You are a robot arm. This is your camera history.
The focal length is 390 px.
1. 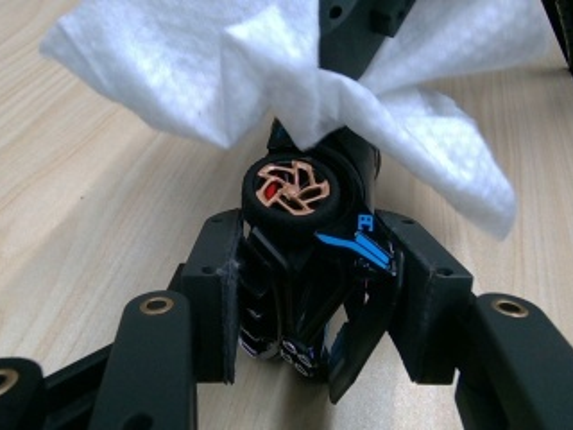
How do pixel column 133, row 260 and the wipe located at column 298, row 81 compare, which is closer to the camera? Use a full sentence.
In the depth comparison of pixel column 133, row 260 and the wipe located at column 298, row 81, the closer one is the wipe located at column 298, row 81.
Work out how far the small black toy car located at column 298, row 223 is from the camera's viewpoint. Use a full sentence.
In camera coordinates, the small black toy car located at column 298, row 223 has a depth of 7.9 centimetres.
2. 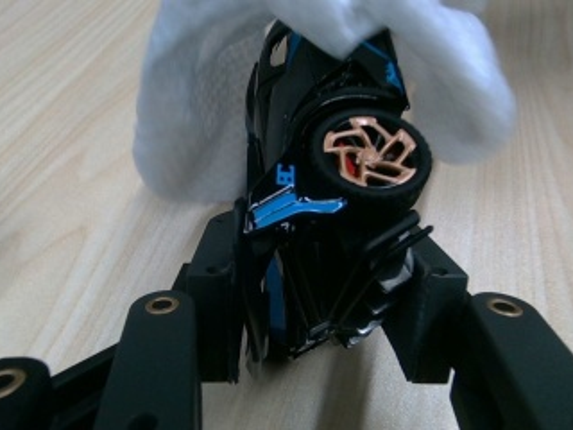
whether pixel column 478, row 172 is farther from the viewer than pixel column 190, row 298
yes
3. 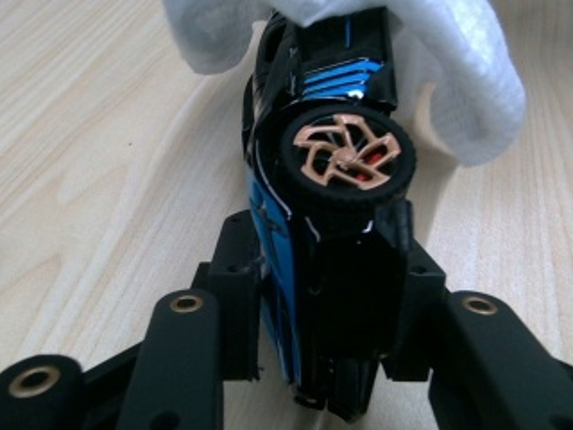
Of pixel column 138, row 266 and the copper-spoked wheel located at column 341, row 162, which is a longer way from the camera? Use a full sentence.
Of the pair pixel column 138, row 266 and the copper-spoked wheel located at column 341, row 162, the one farther out is pixel column 138, row 266.
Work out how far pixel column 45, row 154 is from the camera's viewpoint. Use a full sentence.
Relative to the camera, pixel column 45, row 154 sits at a depth of 15.5 centimetres.
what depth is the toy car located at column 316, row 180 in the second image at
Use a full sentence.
The range from the camera to the toy car located at column 316, row 180 in the second image is 6.4 centimetres.
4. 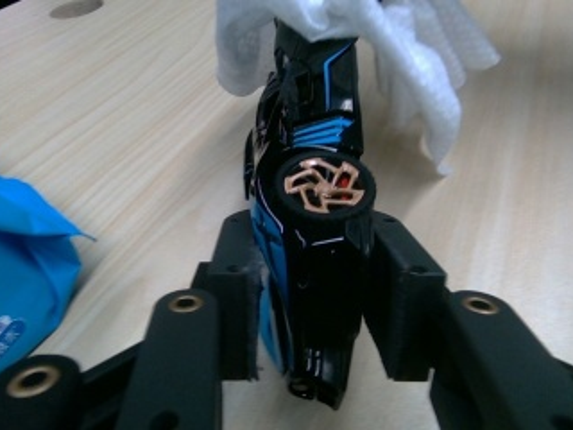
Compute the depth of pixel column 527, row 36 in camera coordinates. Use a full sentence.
Pixel column 527, row 36 appears at a camera distance of 25.5 centimetres.
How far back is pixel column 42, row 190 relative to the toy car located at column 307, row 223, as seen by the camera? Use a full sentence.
Measured from the camera, pixel column 42, row 190 sits behind the toy car located at column 307, row 223 by 10.9 centimetres.
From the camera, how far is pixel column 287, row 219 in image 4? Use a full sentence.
Pixel column 287, row 219 in image 4 sits 8.0 centimetres from the camera.
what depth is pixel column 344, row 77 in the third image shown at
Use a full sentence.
The depth at pixel column 344, row 77 in the third image shown is 6.7 centimetres.
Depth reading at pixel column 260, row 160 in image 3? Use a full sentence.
The camera is separated from pixel column 260, row 160 in image 3 by 6.7 centimetres.
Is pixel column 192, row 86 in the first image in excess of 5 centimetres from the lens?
yes
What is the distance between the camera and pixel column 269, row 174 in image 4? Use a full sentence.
The camera is separated from pixel column 269, row 174 in image 4 by 8.7 centimetres.
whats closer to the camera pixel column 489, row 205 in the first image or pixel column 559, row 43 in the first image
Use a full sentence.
The nearer to the camera, of pixel column 489, row 205 in the first image and pixel column 559, row 43 in the first image, is pixel column 489, row 205 in the first image.
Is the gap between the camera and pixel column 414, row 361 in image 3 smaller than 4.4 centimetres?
no
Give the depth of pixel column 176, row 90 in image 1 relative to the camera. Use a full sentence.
Pixel column 176, row 90 in image 1 sits 8.1 centimetres from the camera.
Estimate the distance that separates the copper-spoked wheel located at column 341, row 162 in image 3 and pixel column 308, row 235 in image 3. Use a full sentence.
The real-world distance between the copper-spoked wheel located at column 341, row 162 in image 3 and pixel column 308, row 235 in image 3 is approximately 1.2 centimetres.
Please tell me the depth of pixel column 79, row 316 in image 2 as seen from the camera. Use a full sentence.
Seen from the camera, pixel column 79, row 316 in image 2 lies at a depth of 11.7 centimetres.
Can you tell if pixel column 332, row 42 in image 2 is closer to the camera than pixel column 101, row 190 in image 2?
yes
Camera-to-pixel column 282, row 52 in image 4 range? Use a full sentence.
From where the picture was taken, pixel column 282, row 52 in image 4 is about 11.0 centimetres away.
